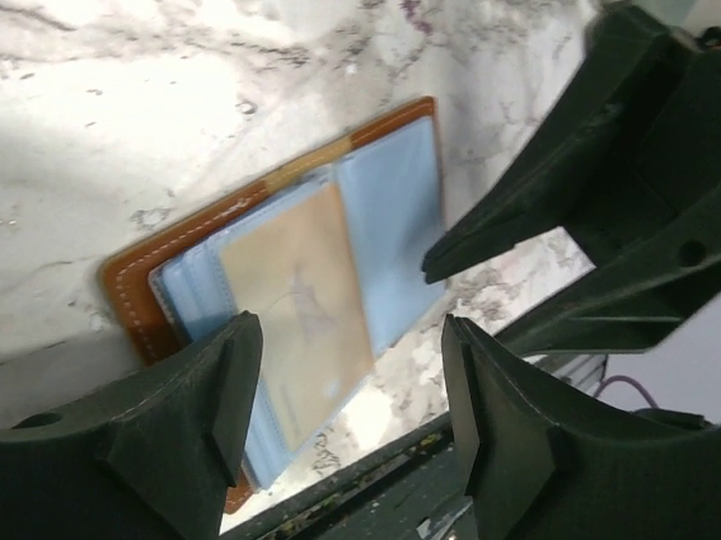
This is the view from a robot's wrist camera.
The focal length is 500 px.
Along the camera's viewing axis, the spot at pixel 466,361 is 0.118m out.
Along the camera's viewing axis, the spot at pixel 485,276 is 0.329m out.
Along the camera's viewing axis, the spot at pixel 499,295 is 0.355m out.
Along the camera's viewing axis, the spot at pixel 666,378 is 0.692m out.
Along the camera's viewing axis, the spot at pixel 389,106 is 0.210m out.
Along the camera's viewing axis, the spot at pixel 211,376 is 0.108m out.
